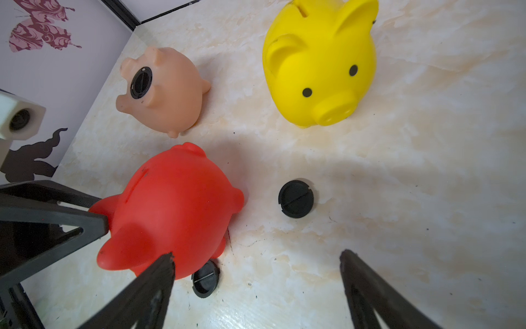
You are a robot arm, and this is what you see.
As seen in the picture, which way should the gripper move horizontally to close the gap between itself and the peach piggy bank at (x=161, y=98)? -> left
Given the yellow piggy bank at (x=318, y=47) and the red piggy bank at (x=178, y=202), which one is farther from the end-effector's fingertips? -> yellow piggy bank
To get the peach piggy bank at (x=161, y=98) over to the yellow piggy bank at (x=318, y=47), would it have to move closer to the camera or farther from the camera? -> closer
To drag the red piggy bank at (x=178, y=202) across to the peach piggy bank at (x=161, y=98), does it go up or down in the image? -> up
